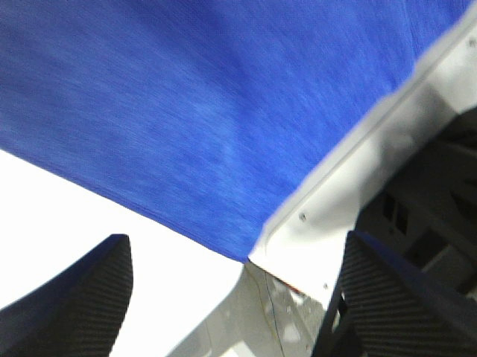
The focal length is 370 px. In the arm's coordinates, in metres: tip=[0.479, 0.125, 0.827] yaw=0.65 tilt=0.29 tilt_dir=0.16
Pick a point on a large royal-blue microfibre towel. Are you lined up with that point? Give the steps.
Large royal-blue microfibre towel: pixel (186, 112)
Spot straight below the gripper: (191, 142)
Offset right in the picture ≈ -0.001 m
Offset up in the picture ≈ 0.016 m
Picture right, in the arm's axes = (cos(yaw), sin(yaw)) = (cos(0.65), sin(0.65)) = (0.796, 0.605)
Picture up, in the arm's axes = (-sin(yaw), cos(yaw)) = (-0.605, 0.796)
Move = offset right × picture right + offset up × picture up = -0.001 × (0.796, 0.605) + 0.016 × (-0.605, 0.796) = (-0.010, 0.012) m
New position = tip + move = (0.479, 0.125) + (-0.010, 0.012) = (0.469, 0.137) m
Distance to move = √((-0.010)² + 0.012²) = 0.016 m
Lined up (within 0.02 m)? 0.016 < 0.02, so yes
